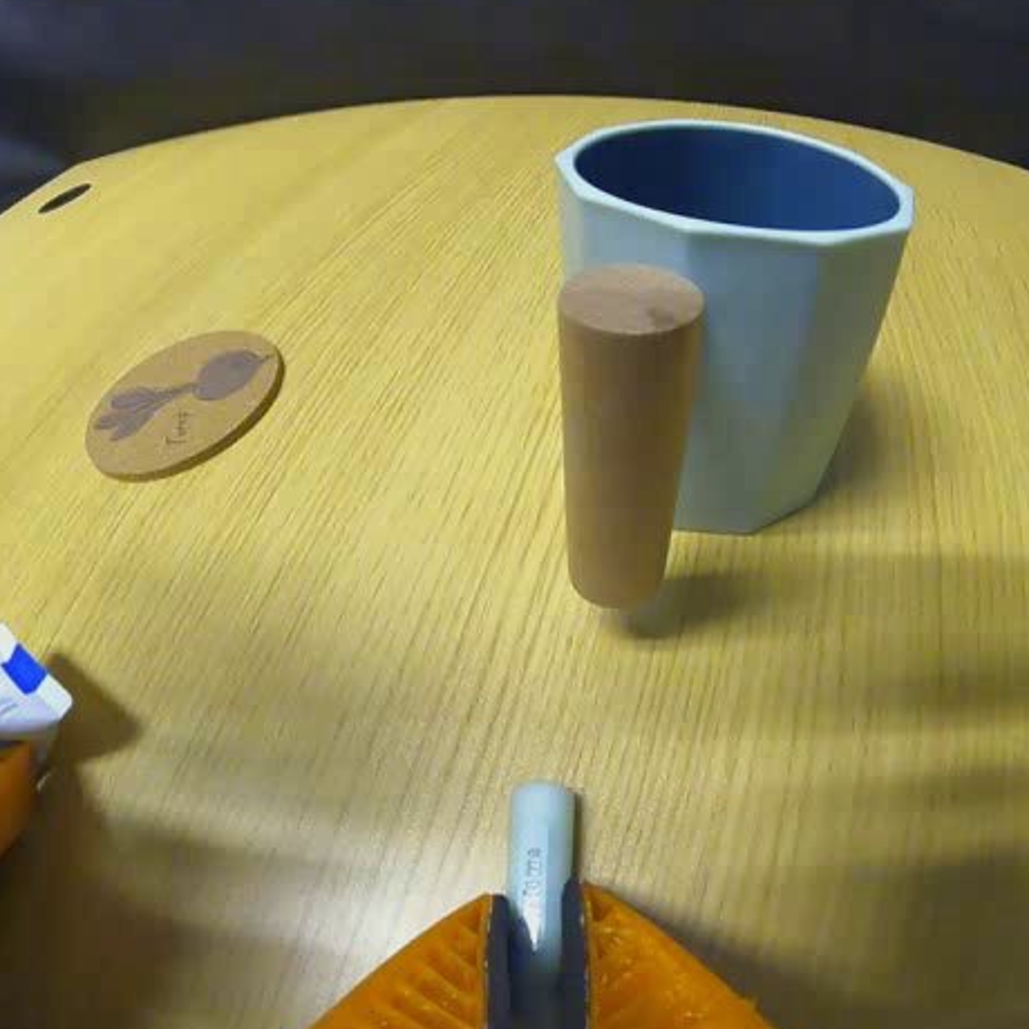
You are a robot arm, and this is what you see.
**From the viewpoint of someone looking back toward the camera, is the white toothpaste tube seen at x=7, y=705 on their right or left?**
right

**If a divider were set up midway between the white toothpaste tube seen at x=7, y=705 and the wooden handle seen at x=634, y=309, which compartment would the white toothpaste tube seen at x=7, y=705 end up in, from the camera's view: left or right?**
left

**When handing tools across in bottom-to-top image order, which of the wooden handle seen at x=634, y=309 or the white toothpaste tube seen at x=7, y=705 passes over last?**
the wooden handle

